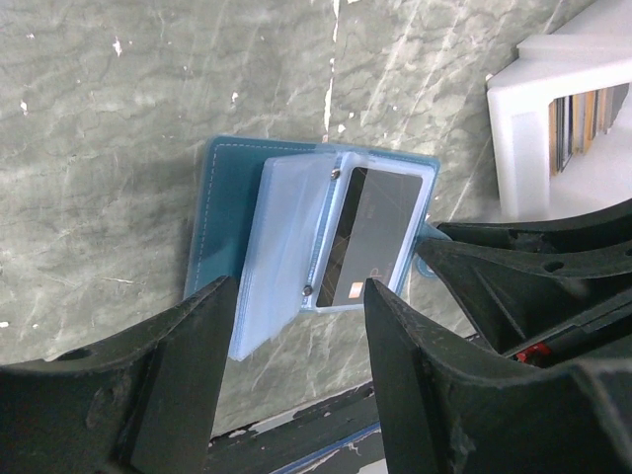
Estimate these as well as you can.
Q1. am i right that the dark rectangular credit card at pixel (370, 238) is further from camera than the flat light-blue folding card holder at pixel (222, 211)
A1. Yep.

